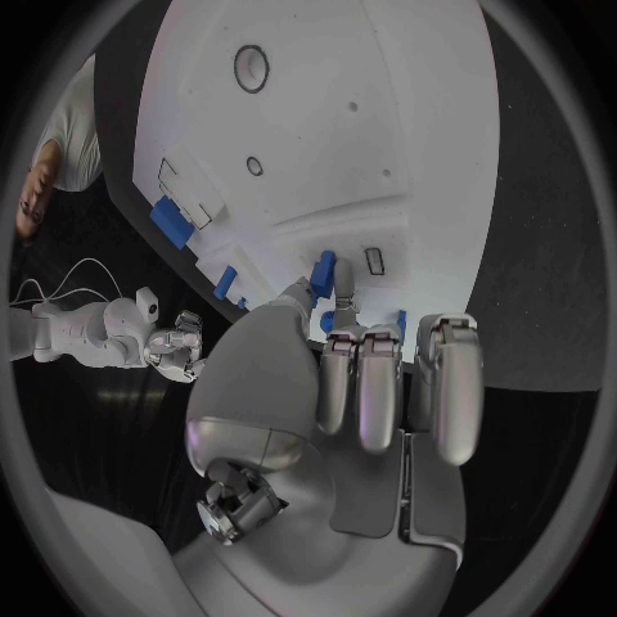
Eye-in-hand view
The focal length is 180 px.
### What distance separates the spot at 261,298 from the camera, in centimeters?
It's 25.1 cm away.

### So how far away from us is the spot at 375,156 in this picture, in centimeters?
About 7.0 cm.

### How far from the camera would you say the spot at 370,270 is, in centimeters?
Approximately 13.0 cm.

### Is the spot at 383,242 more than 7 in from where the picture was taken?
no

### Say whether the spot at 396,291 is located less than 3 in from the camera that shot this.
no

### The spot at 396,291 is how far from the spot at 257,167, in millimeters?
Straight line: 136 mm.

